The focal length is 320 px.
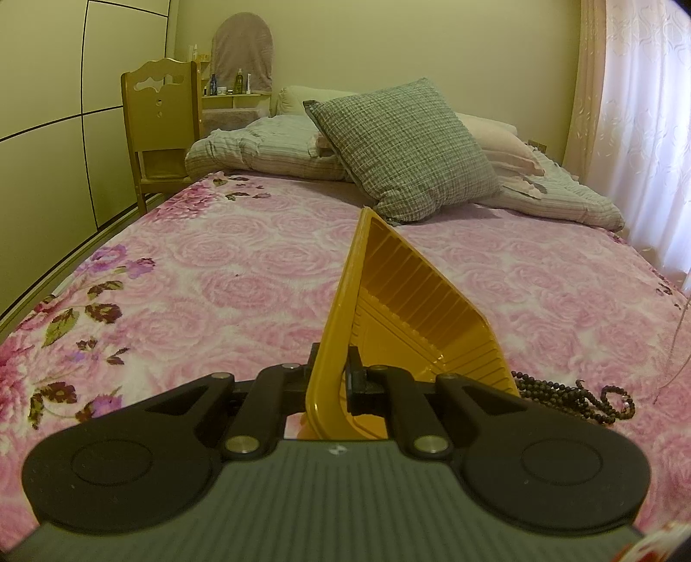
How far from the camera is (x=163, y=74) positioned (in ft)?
3.119

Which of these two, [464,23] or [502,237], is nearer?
[502,237]

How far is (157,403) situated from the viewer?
0.069 metres

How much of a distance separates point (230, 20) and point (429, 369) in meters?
2.288

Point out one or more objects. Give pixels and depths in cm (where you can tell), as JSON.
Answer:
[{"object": "thin pale chain", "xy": [674, 340]}, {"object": "pink floral bedspread", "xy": [207, 281], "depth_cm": 42.8}, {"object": "green checked cushion", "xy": [406, 147], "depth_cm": 69.9}, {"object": "small bead bracelet", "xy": [617, 402]}, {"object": "yellow tray", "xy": [415, 311], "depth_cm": 34.5}, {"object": "folded quilt", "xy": [259, 151], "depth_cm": 88.8}]

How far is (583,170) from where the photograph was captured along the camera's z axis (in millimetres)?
1619

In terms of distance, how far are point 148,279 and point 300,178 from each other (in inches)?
24.02

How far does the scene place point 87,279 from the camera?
1.264 ft

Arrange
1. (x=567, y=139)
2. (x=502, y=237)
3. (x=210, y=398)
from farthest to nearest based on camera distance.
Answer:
(x=567, y=139) → (x=502, y=237) → (x=210, y=398)

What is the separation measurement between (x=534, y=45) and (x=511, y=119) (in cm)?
62.3

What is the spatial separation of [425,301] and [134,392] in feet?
1.031

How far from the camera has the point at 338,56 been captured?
1.689 m

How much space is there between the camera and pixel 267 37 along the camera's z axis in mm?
1618

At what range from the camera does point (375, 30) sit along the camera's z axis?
5.200 ft

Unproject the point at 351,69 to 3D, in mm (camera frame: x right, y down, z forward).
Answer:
(88, -1279, 1729)

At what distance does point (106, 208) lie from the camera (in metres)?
1.404

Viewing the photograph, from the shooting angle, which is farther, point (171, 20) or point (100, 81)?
point (171, 20)

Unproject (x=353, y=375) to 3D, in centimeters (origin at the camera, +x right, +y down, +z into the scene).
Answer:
(0.5, 3.3, 10.1)
